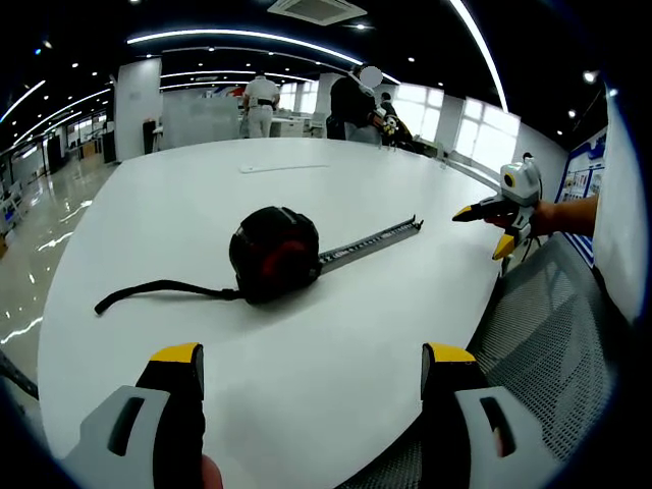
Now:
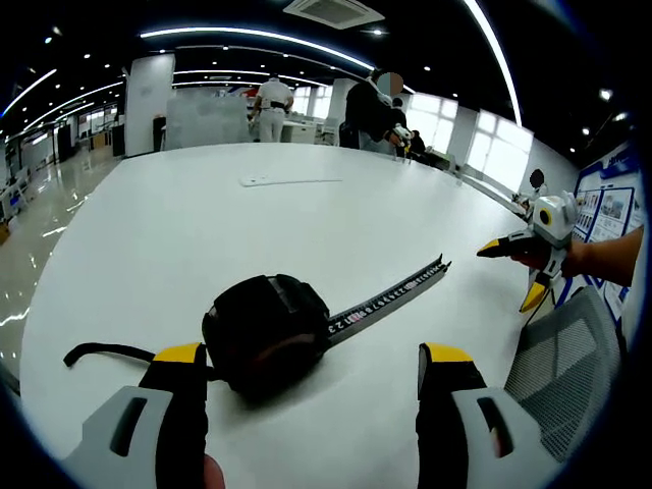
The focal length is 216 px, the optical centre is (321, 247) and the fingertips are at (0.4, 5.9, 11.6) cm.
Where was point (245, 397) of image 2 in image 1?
[256, 308]
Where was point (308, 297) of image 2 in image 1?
[304, 219]
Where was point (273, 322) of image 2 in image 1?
[279, 229]
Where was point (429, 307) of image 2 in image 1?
[404, 252]
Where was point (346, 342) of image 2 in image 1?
[334, 272]
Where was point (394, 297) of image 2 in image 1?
[372, 243]
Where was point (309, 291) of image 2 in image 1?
[304, 217]
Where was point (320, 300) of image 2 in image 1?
[312, 223]
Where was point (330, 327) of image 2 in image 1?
[321, 259]
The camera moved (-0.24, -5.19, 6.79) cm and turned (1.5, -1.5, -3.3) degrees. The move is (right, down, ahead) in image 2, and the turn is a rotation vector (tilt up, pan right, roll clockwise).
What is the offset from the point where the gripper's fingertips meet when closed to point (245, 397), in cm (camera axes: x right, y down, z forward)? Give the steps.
Match in image 1: (256, 308)
Lens distortion: too large to triangulate
Depth ~ 12.7 cm
Right of the camera ~ -5.8 cm
Down from the camera ~ 11.4 cm
Offset = (right, down, depth) - fingertips = (-5.8, 11.4, 12.7) - (0.4, 5.9, 11.6) = (-6.2, 5.5, 1.1) cm
Between the fingers? no
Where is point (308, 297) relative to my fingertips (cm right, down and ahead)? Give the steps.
Match in image 1: (304, 219)
Lens distortion: small
Without the rotation = (304, 219) rotated by (-1.5, 1.5, 3.3) degrees = (311, 224)
Disparity in y = 224 - 297 = -73 px
Pixels from centre = 224 - 247 = -23 px
Depth = (focal length * move down - pixels from centre * move ahead) / disparity = (216 * (-5.19) - (-23) * 6.79) / (-73) = (-1121.04 - (-156.17)) / (-73) = -964.87 / (-73) = 13.2 cm
Right of the camera = (x - centre x) * depth / focal length = (308 - 321) * 13.2 / 216 = -0.8 cm
Down from the camera = (y - centre y) * depth / focal length = (297 - 247) * 13.2 / 216 = 3.1 cm
Offset = (right, down, depth) - fingertips = (-0.8, 3.1, 13.2) - (0.4, 5.9, 11.6) = (-1.2, -2.8, 1.6) cm
Between the fingers? no
